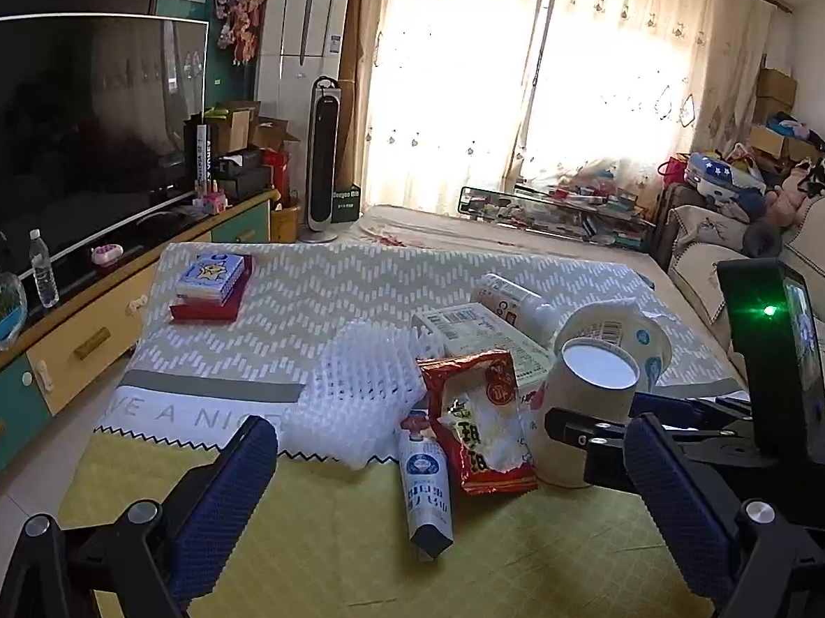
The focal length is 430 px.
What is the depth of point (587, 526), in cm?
23.2
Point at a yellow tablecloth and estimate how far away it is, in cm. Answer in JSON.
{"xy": [449, 612], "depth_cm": 17.6}
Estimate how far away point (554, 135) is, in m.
2.618
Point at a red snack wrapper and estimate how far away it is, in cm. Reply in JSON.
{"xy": [484, 416], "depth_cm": 27.1}
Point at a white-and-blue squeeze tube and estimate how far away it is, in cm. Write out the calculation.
Pixel: (427, 490)
Edge pixels: (402, 487), (449, 481)
Size in pixels = sqrt((449 - 402)^2 + (487 - 481)^2) = 47 px
Real size: about 2.6 cm
Distance = focal length * real size / size in pixels = 430 * 2.6 / 47 = 23.8 cm
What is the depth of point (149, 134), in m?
1.370
